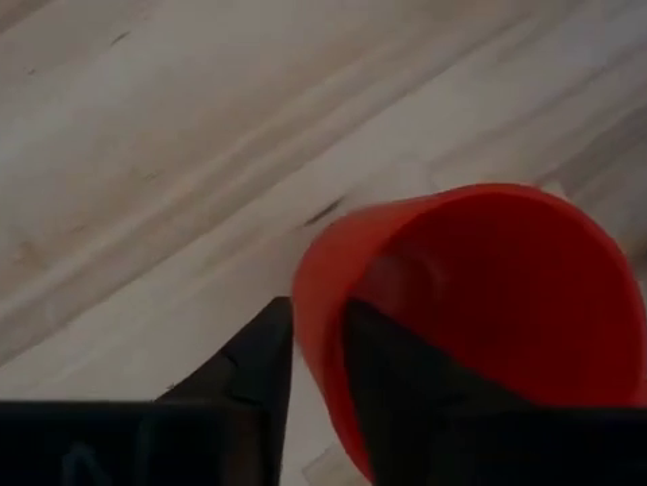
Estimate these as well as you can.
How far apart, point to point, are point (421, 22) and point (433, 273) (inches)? 4.4 inches
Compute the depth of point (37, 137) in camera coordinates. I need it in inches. 6.6 inches
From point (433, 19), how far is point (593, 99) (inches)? 3.4 inches
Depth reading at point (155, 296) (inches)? 7.1 inches
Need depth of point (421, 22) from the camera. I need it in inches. 7.8 inches
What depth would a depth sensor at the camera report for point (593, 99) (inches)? 8.5 inches
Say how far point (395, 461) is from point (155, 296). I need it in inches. 5.3 inches
